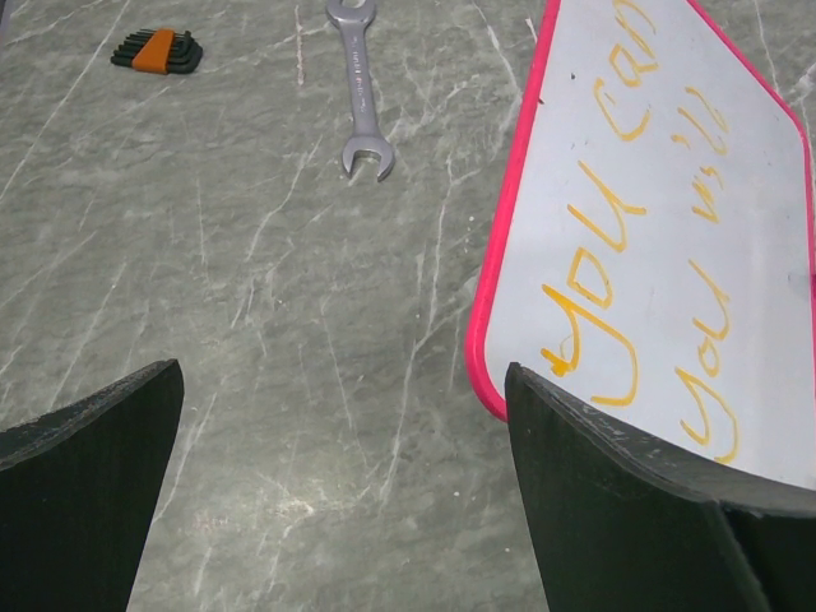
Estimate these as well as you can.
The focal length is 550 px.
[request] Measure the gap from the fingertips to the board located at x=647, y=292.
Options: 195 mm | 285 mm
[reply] 195 mm
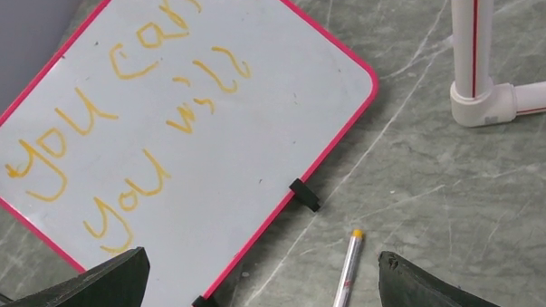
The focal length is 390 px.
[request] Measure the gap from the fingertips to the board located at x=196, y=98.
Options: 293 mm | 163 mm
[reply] 293 mm
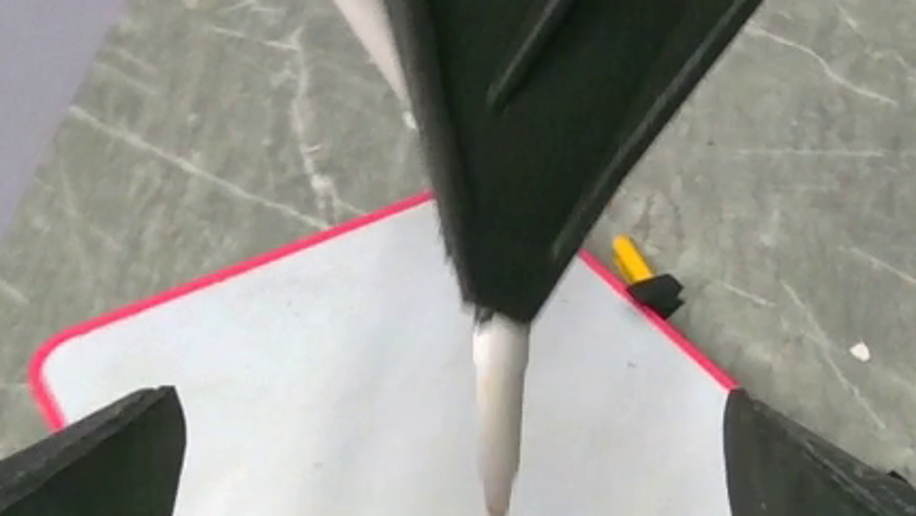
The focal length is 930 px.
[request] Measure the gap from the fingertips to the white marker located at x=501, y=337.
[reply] 17 mm.
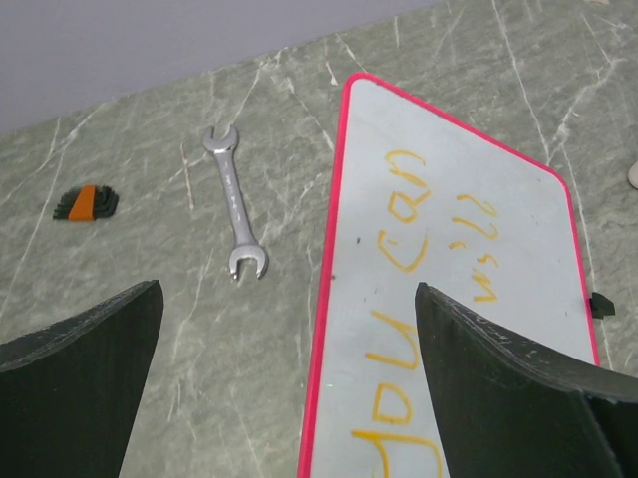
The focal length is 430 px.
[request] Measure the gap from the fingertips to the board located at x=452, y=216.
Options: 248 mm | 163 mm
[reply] 248 mm
